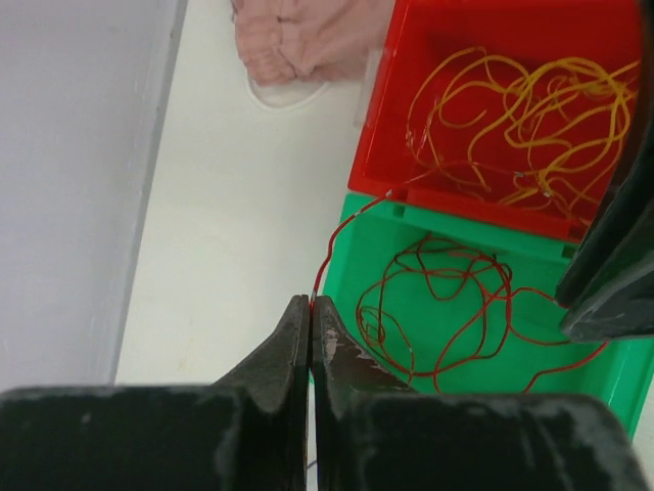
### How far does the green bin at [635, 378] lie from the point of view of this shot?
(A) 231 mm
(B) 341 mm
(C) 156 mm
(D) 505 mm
A

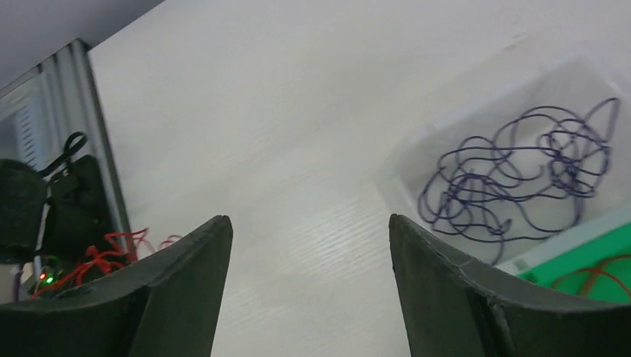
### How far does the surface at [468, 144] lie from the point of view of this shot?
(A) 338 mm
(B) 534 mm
A

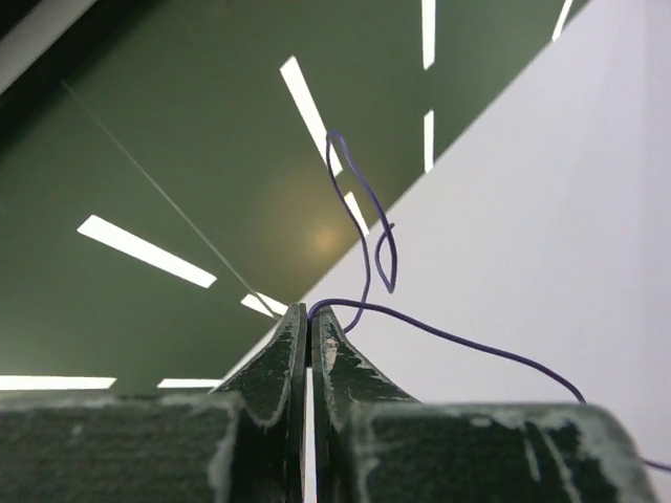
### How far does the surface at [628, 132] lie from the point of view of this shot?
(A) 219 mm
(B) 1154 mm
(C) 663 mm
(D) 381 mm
C

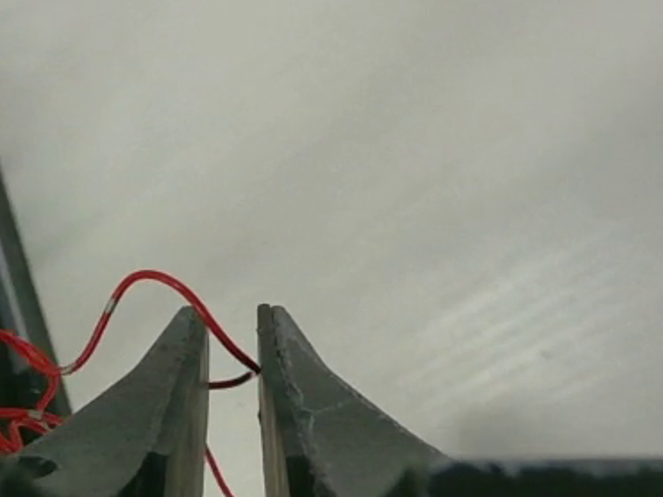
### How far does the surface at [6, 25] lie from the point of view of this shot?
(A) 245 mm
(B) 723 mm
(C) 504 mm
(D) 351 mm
D

